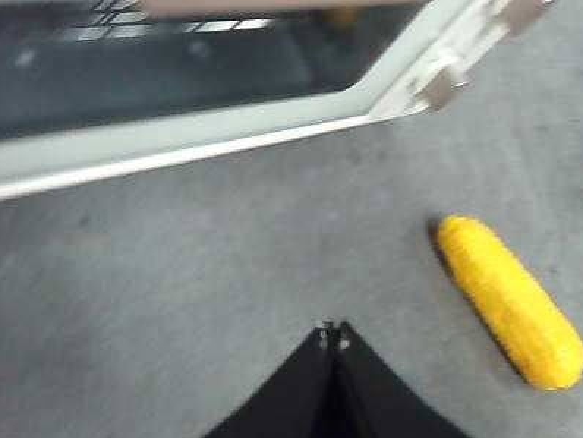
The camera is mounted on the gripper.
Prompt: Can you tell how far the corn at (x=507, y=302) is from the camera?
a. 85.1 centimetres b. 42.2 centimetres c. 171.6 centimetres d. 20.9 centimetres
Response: b

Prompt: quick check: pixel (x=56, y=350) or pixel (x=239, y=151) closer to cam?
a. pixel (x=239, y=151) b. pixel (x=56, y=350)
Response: b

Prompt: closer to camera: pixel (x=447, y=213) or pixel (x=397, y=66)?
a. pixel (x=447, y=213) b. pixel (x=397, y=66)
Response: b

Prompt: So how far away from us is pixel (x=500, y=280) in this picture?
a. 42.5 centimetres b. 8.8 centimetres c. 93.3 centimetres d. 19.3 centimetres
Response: a

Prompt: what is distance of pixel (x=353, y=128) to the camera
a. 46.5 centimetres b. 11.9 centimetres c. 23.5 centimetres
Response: a

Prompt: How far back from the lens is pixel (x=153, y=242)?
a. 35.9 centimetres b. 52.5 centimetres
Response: a

